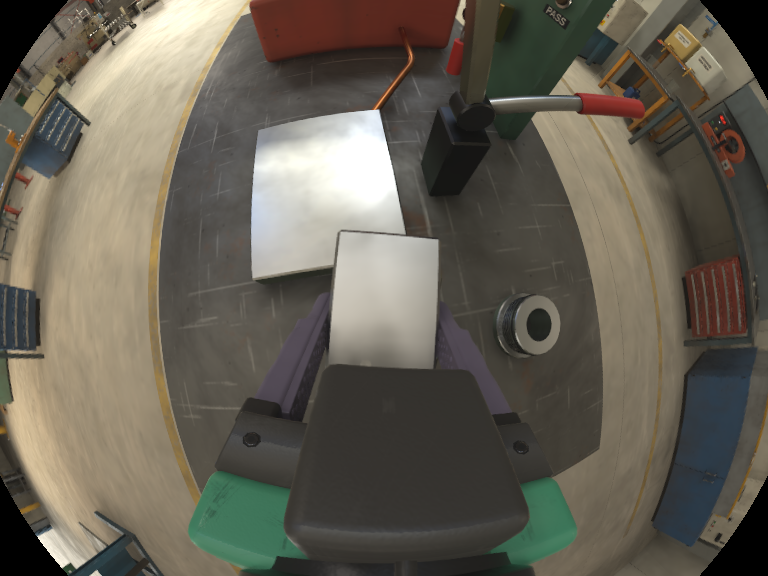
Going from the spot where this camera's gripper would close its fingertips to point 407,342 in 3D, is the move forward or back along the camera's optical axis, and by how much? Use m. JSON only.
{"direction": "back", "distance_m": 0.034}

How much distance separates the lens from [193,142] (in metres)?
0.287

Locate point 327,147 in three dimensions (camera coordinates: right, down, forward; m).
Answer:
(-0.064, -0.159, 0.257)

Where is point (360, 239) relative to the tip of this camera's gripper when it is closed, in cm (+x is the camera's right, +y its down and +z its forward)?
(-1.2, -4.1, -2.7)

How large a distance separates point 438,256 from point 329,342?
7.6 cm

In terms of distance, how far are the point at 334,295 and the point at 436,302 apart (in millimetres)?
55

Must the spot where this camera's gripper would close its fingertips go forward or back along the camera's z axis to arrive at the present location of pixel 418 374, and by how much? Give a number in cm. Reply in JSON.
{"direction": "back", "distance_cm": 12.1}

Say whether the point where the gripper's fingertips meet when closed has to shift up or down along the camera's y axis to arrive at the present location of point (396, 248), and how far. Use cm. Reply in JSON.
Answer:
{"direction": "up", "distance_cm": 3.5}

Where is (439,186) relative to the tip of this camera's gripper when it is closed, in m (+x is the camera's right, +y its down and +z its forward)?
(0.061, -0.124, 0.093)

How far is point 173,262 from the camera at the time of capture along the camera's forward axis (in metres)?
0.258

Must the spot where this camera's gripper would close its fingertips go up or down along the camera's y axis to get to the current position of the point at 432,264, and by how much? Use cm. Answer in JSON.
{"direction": "up", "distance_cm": 2.7}

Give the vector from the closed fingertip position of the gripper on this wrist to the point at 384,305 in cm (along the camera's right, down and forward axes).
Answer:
(0.1, -0.4, -3.2)

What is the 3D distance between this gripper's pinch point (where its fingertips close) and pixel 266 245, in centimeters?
14.7

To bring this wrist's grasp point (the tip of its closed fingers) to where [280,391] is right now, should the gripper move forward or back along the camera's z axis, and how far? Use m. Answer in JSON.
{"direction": "back", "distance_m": 0.090}

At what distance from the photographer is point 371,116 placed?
26.8 cm

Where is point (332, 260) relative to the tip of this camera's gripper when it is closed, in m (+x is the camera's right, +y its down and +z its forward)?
(-0.048, -0.039, 0.070)

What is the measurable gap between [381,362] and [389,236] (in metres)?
0.069

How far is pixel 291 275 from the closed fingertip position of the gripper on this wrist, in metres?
0.120

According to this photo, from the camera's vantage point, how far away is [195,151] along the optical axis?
0.284m

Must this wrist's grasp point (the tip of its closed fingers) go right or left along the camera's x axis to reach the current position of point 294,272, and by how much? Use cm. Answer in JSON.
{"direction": "left", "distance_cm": 8.5}
